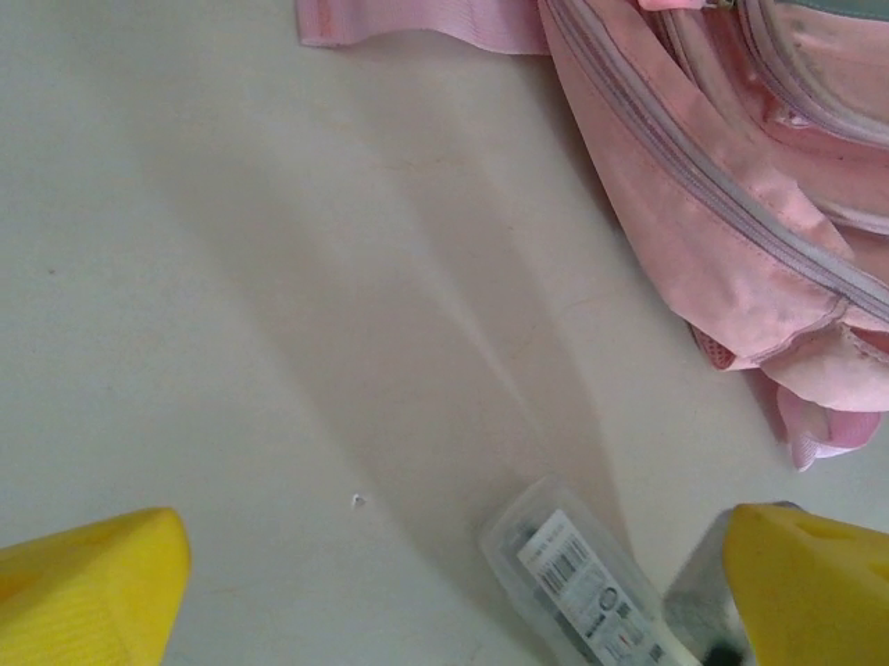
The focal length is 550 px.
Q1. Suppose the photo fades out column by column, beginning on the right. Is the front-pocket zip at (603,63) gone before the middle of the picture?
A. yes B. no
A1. A. yes

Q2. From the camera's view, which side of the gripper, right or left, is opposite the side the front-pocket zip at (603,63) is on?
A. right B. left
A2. B. left

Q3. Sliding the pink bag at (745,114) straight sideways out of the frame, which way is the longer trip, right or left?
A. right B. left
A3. B. left

